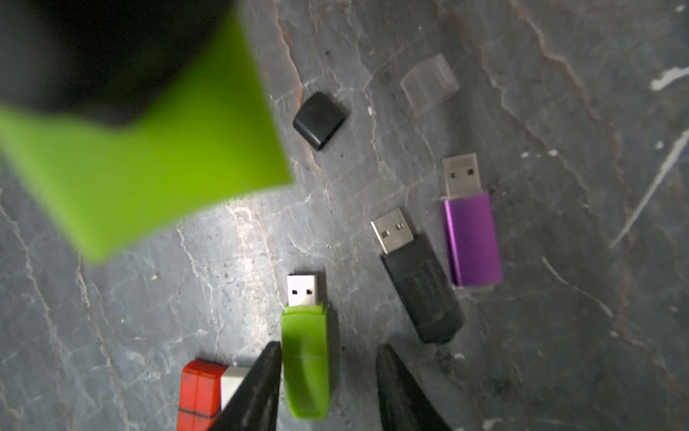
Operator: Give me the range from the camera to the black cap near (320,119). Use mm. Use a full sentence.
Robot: In camera coordinates, the black cap near (320,119) has a depth of 93 millimetres.
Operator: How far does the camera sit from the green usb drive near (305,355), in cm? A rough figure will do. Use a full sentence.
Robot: The range from the camera to the green usb drive near (305,355) is 9 centimetres.
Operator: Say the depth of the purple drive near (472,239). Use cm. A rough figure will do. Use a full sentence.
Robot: The estimated depth of the purple drive near (472,239) from the camera is 9 centimetres.
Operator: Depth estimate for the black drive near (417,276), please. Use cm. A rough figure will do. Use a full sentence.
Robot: In camera coordinates, the black drive near (417,276) has a depth of 9 centimetres.
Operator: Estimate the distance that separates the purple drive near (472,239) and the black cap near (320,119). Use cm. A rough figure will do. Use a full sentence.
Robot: The real-world distance between the purple drive near (472,239) and the black cap near (320,119) is approximately 7 centimetres.
